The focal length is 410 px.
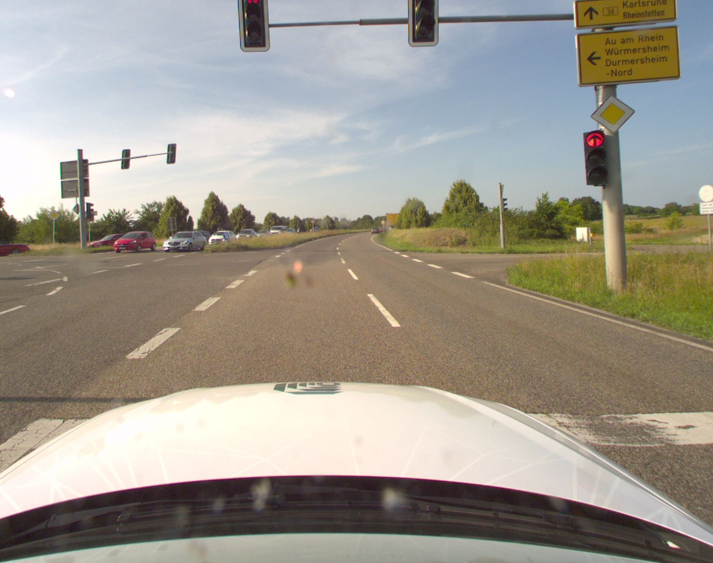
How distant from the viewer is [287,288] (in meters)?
10.4

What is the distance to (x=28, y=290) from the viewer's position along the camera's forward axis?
386 inches

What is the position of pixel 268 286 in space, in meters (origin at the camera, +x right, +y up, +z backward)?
(-2.41, -0.13, -10.79)

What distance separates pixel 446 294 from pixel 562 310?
2367 millimetres

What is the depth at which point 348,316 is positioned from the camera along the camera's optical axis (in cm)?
726

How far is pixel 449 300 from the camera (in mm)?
9059

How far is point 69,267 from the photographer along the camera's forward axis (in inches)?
650

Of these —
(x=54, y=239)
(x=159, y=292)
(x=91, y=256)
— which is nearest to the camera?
(x=159, y=292)

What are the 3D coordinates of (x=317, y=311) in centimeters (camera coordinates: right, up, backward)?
(-76, -53, -759)

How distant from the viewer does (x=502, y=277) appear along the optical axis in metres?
13.6

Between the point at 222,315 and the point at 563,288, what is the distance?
7.66 m

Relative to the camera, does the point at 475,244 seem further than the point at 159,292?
Yes

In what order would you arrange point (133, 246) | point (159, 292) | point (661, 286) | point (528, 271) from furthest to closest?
point (133, 246), point (528, 271), point (159, 292), point (661, 286)

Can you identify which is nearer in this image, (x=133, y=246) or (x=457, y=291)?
(x=457, y=291)

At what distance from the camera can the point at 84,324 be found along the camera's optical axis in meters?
6.30

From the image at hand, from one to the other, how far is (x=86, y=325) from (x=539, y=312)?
25.4ft

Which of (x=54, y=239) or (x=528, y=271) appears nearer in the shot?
(x=528, y=271)

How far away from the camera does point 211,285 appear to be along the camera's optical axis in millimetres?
10951

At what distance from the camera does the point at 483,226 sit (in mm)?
31874

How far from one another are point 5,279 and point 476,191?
42696 millimetres

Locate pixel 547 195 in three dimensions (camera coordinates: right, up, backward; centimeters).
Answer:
(1334, 619, -3054)

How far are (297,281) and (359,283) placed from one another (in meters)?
1.79

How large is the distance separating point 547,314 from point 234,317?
5521 mm
